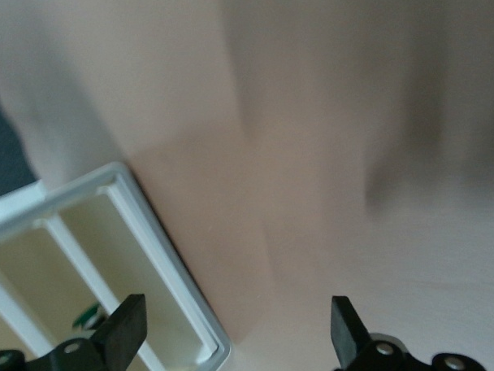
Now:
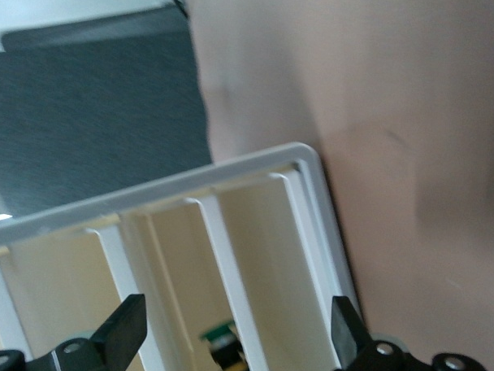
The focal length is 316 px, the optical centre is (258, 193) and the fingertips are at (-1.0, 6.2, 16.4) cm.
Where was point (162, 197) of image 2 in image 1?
[13, 225]
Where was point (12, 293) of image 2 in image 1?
out of view
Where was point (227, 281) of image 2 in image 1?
[89, 277]
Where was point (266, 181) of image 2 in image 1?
[96, 194]
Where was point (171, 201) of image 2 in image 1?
[20, 227]
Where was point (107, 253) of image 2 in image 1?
out of view
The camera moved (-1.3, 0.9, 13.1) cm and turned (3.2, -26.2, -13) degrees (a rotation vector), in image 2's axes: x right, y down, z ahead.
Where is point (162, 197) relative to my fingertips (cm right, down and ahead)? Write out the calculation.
Match in image 1: (13, 225)
Lens distortion: small, but there's too little parallax to triangulate reliably
Depth by eye ≈ 20.5 cm
Right of the camera = (x - centre x) · depth / focal length = (162 - 258) · 20.5 / 316 = -6.2 cm
Down from the camera = (y - centre y) · depth / focal length = (197 - 193) · 20.5 / 316 = 0.3 cm
From the fingertips = (right, down, depth) - fingertips = (-6.2, 0.3, 20.5) - (-1.0, 6.2, 16.4) = (-5.2, -5.9, 4.1) cm
Is that point where the fingertips would close? no
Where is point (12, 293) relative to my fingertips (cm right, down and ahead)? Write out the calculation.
Match in image 1: out of view, so can't triangulate
Depth by eye ≈ 19.2 cm
Right of the camera ≈ -15.1 cm
Down from the camera ≈ 6.1 cm
From the fingertips = (right, down, depth) - fingertips = (-15.1, 6.1, 19.2) - (-1.0, 6.2, 16.4) = (-14.1, -0.1, 2.8) cm
Is that point where the fingertips would close? no
